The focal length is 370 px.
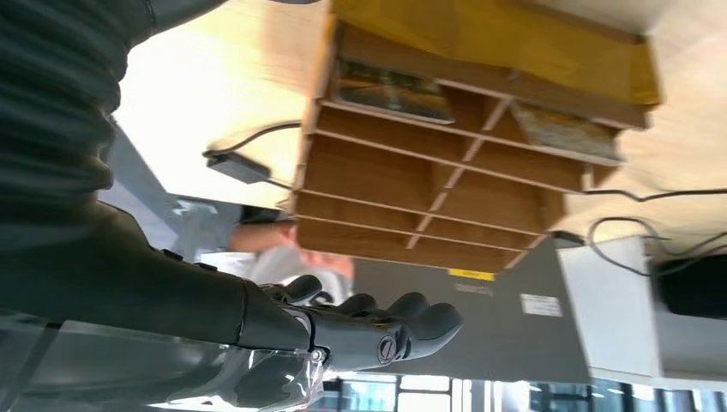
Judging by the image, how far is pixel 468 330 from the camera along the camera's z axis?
49.4 centimetres
